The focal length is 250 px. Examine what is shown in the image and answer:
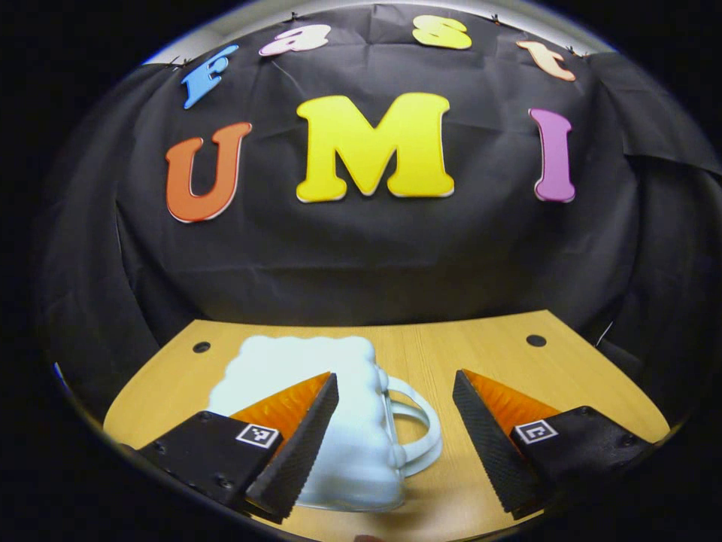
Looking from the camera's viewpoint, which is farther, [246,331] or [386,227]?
[246,331]

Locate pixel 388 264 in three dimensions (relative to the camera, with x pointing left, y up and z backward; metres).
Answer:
(-0.059, 0.016, -0.517)

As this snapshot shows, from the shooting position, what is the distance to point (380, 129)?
1.413 ft

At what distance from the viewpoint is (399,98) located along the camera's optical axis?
15.89 inches

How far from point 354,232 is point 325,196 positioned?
10.9 cm

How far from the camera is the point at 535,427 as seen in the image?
53mm

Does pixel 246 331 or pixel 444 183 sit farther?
pixel 246 331

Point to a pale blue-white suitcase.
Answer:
[338, 421]

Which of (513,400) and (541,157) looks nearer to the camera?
(513,400)

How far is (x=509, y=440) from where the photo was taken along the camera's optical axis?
2.16 inches

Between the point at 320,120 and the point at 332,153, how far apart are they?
0.349 feet

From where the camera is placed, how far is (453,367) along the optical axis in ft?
1.329

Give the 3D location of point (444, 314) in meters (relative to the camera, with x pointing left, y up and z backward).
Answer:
(-0.208, -0.125, -0.567)

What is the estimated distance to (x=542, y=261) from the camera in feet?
1.614

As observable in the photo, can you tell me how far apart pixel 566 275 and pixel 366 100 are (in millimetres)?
745

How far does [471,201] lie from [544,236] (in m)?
0.238

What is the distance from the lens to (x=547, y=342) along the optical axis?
41.2cm

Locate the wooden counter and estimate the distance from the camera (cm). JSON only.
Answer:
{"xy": [572, 384], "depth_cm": 26.9}

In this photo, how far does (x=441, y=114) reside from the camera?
1.333ft
